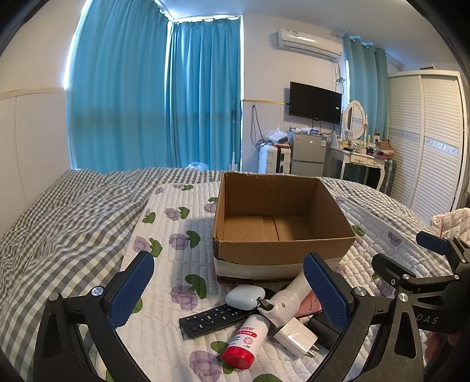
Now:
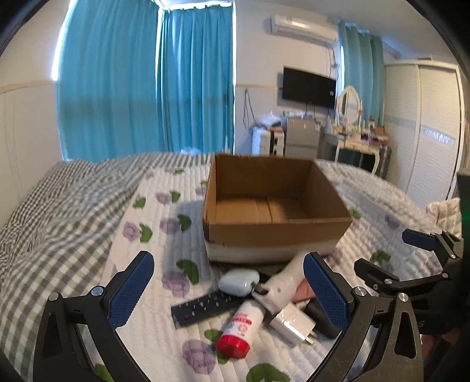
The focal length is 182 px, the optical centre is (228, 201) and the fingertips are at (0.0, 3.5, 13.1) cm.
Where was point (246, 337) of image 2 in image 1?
[251, 349]
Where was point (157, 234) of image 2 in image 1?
[167, 249]
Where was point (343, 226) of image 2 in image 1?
[347, 244]
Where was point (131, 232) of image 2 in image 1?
[141, 246]
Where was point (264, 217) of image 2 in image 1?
[270, 235]
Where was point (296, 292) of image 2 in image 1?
[300, 307]
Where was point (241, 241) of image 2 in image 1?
[249, 258]
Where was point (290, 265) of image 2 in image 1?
[295, 281]
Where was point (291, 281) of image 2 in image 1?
[295, 297]
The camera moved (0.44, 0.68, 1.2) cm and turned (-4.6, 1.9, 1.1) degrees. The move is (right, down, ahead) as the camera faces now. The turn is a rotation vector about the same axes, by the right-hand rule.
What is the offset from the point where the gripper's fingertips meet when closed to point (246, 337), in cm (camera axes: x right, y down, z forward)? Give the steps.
In image 1: (251, 349)
Lens distortion: too large to triangulate
Depth by eye ≈ 15.6 cm
Right of the camera ≈ 2.0 cm
Down from the camera ≈ 14.8 cm
From the fingertips = (right, down, depth) − fingertips = (2.0, 14.8, 15.6) − (0.0, 3.5, 13.1) = (2.0, 11.3, 2.5) cm
If I closed now, would that point be between the fingertips? no
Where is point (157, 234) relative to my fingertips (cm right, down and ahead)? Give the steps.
In image 1: (167, 249)
Lens distortion: small
Corrected for the turn = (167, 249) rotated by (4.6, -1.9, -1.1) degrees = (162, 235)
Shift in x = 162 − 157 = 5 px, too small to triangulate
Depth by eye ≈ 30.5 cm
Right of the camera ≈ -12.7 cm
Down from the camera ≈ 5.9 cm
From the fingertips = (right, down, depth) − fingertips = (-12.7, 5.9, 30.5) − (0.0, 3.5, 13.1) = (-12.7, 2.4, 17.4) cm
If I closed now, would that point be between the fingertips? no
